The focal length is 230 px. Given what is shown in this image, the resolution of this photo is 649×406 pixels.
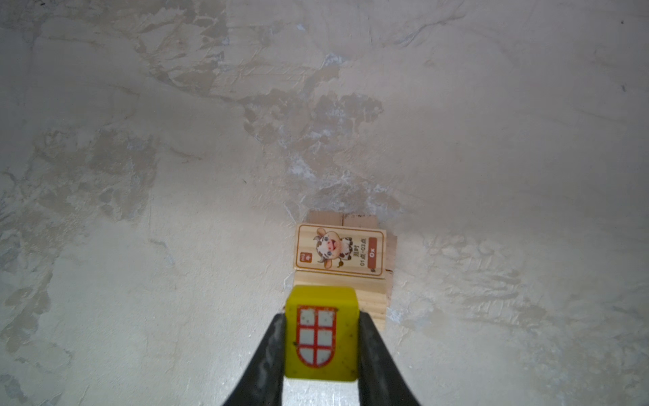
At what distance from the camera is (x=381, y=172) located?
0.20 meters

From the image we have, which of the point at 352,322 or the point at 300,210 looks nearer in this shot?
the point at 352,322

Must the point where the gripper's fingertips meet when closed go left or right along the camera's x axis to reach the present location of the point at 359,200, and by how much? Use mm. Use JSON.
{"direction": "right", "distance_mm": 34}

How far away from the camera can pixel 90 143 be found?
22.8cm

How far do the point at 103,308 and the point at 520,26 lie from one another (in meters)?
0.44

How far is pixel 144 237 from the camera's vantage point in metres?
0.21

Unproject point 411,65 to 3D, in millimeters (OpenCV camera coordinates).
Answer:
(82, -114, 207)

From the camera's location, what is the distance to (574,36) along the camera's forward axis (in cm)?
19.7

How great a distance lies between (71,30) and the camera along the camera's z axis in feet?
0.82

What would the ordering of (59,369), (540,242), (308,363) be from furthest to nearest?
(59,369), (540,242), (308,363)

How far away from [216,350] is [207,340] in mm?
11

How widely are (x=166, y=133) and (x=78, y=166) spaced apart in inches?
3.73

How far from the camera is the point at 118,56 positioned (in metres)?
0.24

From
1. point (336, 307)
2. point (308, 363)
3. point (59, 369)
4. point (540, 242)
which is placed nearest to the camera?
point (308, 363)

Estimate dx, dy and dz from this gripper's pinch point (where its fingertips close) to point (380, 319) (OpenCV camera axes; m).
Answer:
(0.038, 0.019, 0.047)

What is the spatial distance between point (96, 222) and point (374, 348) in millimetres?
272

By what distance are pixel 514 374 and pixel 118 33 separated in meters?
0.46

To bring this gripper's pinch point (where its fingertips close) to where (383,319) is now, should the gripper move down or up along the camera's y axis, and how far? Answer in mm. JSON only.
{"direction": "down", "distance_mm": 19}

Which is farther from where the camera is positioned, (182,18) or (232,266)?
(182,18)

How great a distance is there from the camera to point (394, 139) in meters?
0.20

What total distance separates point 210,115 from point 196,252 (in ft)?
0.40

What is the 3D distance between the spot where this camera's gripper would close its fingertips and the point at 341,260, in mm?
57

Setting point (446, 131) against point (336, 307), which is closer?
point (336, 307)

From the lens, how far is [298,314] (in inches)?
3.51

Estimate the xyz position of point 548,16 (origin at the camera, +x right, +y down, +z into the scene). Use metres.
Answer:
(0.200, -0.150, 0.201)

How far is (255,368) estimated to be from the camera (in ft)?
0.21

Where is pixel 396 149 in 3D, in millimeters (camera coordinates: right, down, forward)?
(65, -40, 198)
